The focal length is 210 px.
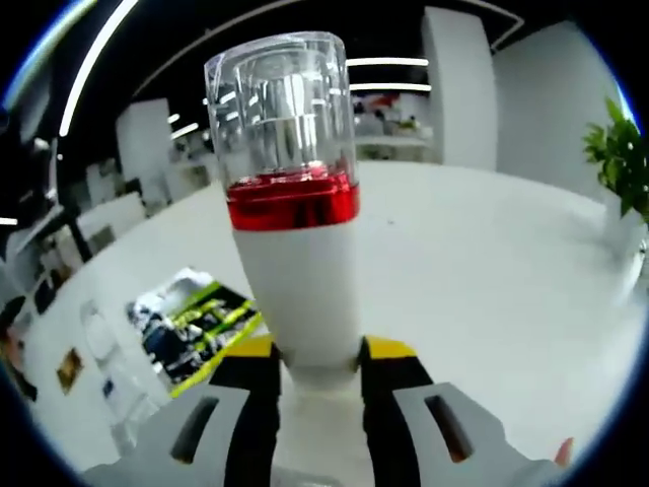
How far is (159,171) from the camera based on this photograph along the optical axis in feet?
10.733

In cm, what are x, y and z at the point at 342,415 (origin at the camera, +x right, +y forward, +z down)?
(1.2, 9.9, 10.3)

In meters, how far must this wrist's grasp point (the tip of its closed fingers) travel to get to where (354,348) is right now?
0.041

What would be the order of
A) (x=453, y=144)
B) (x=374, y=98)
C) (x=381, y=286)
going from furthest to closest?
1. (x=374, y=98)
2. (x=453, y=144)
3. (x=381, y=286)

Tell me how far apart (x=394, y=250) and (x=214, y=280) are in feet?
0.712

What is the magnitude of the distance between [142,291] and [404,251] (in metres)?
0.353

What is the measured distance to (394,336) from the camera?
147 millimetres

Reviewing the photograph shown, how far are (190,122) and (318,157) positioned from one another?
5.546 meters

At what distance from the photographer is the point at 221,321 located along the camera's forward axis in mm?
172

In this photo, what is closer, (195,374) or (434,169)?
(195,374)

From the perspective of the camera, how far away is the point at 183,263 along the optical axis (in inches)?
10.74

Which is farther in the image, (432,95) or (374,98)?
(374,98)

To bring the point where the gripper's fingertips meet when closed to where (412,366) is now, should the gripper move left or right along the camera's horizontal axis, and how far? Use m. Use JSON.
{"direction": "right", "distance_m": 0.025}

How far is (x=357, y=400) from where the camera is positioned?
4.22 inches

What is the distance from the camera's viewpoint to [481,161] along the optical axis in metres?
1.881

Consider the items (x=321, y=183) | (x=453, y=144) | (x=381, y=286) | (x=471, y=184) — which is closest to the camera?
(x=321, y=183)

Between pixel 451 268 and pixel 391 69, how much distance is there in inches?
197.95

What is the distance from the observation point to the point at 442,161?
209.2 cm

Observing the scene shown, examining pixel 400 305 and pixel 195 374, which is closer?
pixel 195 374

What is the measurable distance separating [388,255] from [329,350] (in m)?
0.180

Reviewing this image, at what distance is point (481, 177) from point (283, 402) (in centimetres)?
81.0

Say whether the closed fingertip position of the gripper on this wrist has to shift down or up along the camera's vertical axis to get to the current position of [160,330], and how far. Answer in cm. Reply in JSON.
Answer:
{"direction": "down", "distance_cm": 3.2}

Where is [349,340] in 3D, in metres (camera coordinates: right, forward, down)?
(0.011, 0.083, 0.040)

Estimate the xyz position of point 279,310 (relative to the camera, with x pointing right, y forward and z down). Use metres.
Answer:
(-0.015, 0.070, 0.023)

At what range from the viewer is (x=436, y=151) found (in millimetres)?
2255

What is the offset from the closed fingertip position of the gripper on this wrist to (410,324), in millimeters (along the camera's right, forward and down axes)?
(59, 27, 9)

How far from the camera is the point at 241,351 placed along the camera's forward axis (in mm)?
86
